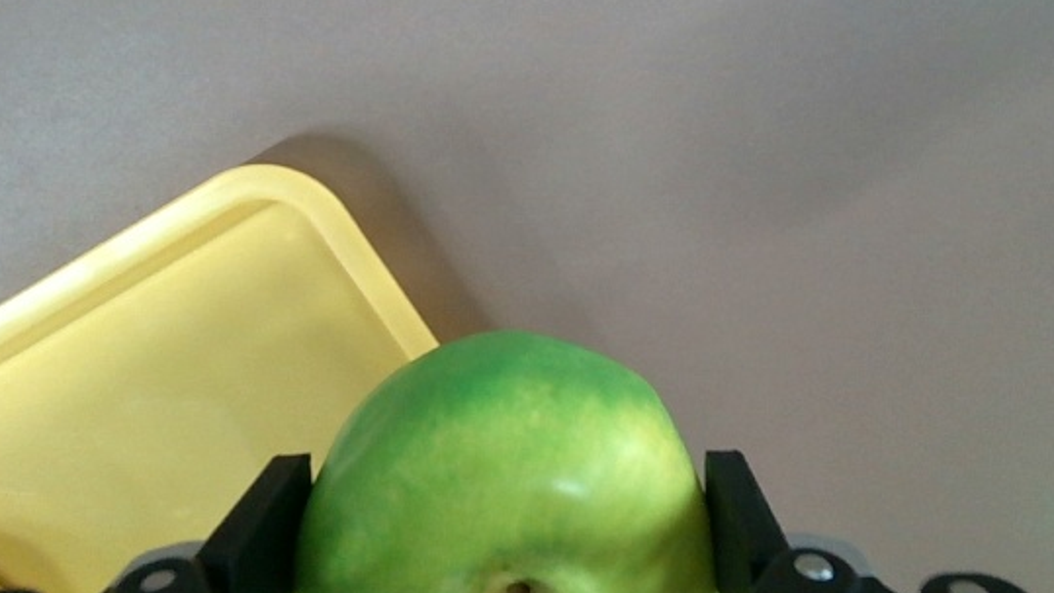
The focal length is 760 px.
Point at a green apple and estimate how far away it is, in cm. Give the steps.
Pixel: (507, 507)
Edge pixels: (311, 499), (702, 499)
Size in the image = 702 - 311 = 391 px
Actual size ≈ 7.2 cm
Distance = focal length * actual size / size in the image = 760 * 7.2 / 391 = 14.0 cm
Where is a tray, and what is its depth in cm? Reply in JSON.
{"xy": [108, 410], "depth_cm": 34.8}
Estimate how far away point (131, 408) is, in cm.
34.9
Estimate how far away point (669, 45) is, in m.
0.32
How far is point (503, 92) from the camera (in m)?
0.32
